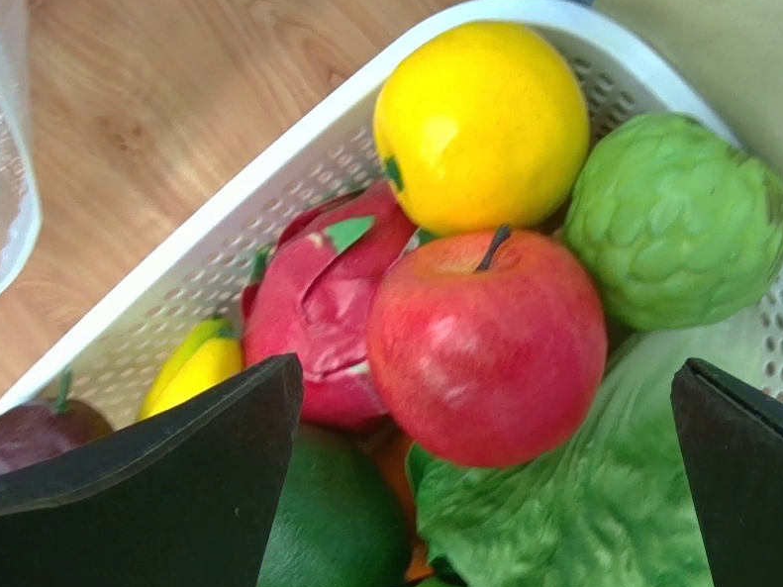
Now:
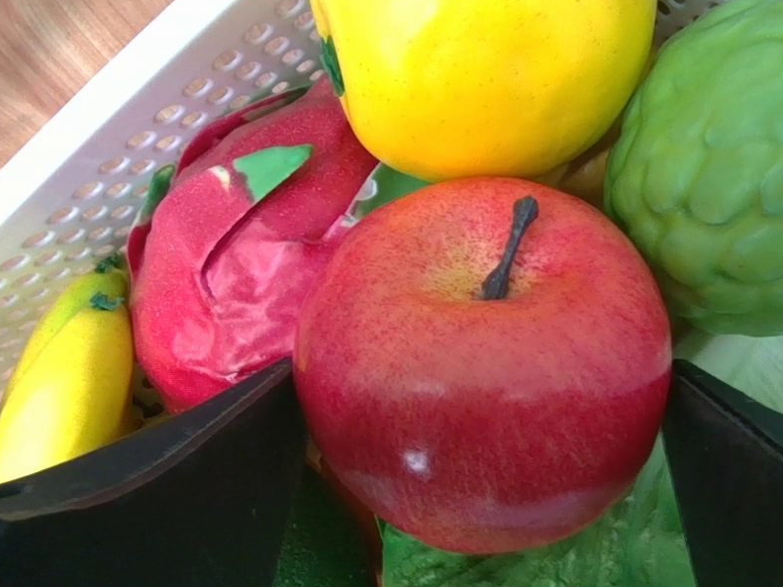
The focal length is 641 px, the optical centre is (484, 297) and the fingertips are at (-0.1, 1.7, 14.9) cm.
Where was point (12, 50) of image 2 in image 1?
[151, 176]
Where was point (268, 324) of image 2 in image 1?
[346, 337]
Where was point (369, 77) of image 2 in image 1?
[418, 172]
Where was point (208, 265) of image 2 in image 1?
[306, 297]
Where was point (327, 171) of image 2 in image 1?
[384, 234]
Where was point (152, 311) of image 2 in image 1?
[263, 335]
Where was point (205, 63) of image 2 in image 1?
[300, 171]
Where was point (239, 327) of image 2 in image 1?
[325, 340]
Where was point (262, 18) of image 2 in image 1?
[338, 141]
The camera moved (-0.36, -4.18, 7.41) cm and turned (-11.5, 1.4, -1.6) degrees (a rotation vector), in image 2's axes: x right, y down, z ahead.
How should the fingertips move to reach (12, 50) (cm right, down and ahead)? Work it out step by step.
Match in image 1: (151, 176)
Lens distortion: small
Without the rotation = (151, 176) rotated by (11.5, -1.4, 1.6) degrees = (115, 22)
Parallax in x = 115 - 12 = 103 px
Pixels from centre = 115 - 484 = -369 px
Depth = (focal length * move right - pixels from centre * move ahead) / parallax = (641 * (-0.36) - (-369) * 7.41) / 103 = (-230.76 - (-2734.29)) / 103 = 2503.53 / 103 = 24.3 cm
Right of the camera ~ -18.2 cm
Down from the camera ~ -9.5 cm
Offset = (right, down, depth) - fingertips = (-18.2, -9.5, 24.3) - (-0.1, 1.7, 14.9) = (-18.1, -11.2, 9.4) cm
If I closed now, would that point be between the fingertips? no
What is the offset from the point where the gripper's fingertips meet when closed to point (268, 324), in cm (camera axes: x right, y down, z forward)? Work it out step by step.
Match in image 1: (346, 337)
Lens distortion: small
Without the rotation = (346, 337) rotated by (11.5, -1.4, 1.6) degrees = (329, 203)
Parallax in y = 203 - 324 = -121 px
Pixels from centre = 203 - 297 = -94 px
Depth = (focal length * move down - pixels from centre * move ahead) / parallax = (641 * (-4.18) - (-94) * 7.41) / (-121) = (-2679.38 - (-696.54)) / (-121) = -1982.84 / (-121) = 16.4 cm
Right of the camera = (x - centre x) * depth / focal length = (268 - 484) * 16.4 / 641 = -5.5 cm
Down from the camera = (y - centre y) * depth / focal length = (324 - 297) * 16.4 / 641 = 0.7 cm
Offset = (right, down, depth) - fingertips = (-5.5, 0.7, 16.4) - (-0.1, 1.7, 14.9) = (-5.4, -1.0, 1.5) cm
If I closed now, would that point be between the fingertips? no
